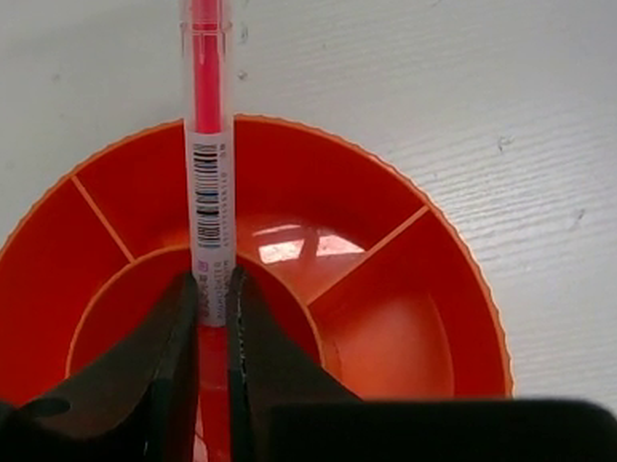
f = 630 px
Query: the depth at point (363, 336)? (Unit: cm) A rough figure will do.
Result: Roughly 23 centimetres.
Query: Of the two, point (576, 232) and the divided orange tub at (31, 280), which is closest to the camera?
Result: The divided orange tub at (31, 280).
Query: From where this photo was taken, how far away is point (2, 55)? (Unit: cm) A rough figure will do.
Result: Roughly 30 centimetres.
Query: Is distance camera to point (256, 170) smaller than 40 centimetres? Answer yes or no.
Result: Yes.
Query: How far from the camera would you say point (19, 207) is? (Unit: cm) A rough figure will do.
Result: Roughly 28 centimetres.
Query: Can you tell how far point (432, 53) is from the camera? (Unit: cm) A rough figure will do.
Result: Roughly 28 centimetres.
Query: For this image, is point (56, 202) less than 9 centimetres away from the camera? Answer yes or no.
Result: No.
